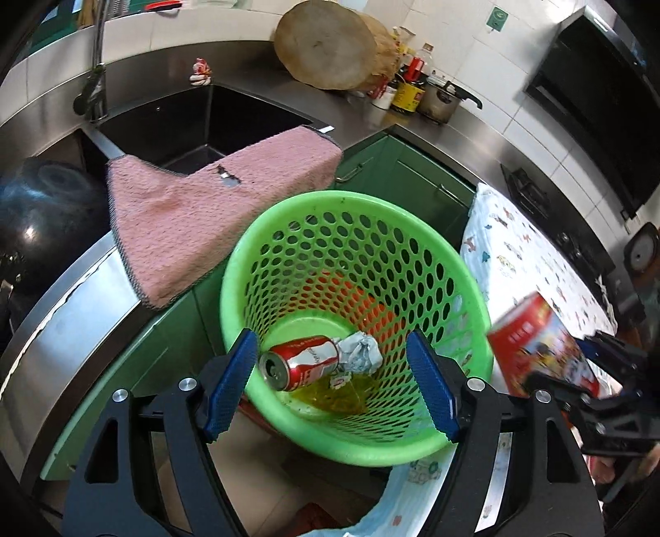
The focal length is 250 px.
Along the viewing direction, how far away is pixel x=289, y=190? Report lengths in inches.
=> 12.2 in.
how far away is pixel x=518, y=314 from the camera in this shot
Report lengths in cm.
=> 13.6 cm.
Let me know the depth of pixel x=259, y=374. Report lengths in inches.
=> 5.7 in.
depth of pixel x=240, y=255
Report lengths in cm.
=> 19.0 cm.
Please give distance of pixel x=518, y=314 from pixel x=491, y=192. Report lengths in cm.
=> 54.0 cm.
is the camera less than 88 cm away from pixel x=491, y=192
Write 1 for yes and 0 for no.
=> 1
